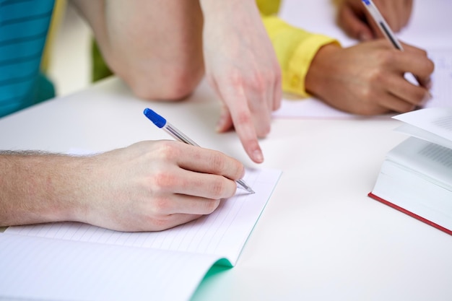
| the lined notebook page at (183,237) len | 8.2 inches |
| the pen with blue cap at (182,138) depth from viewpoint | 24.2 inches |
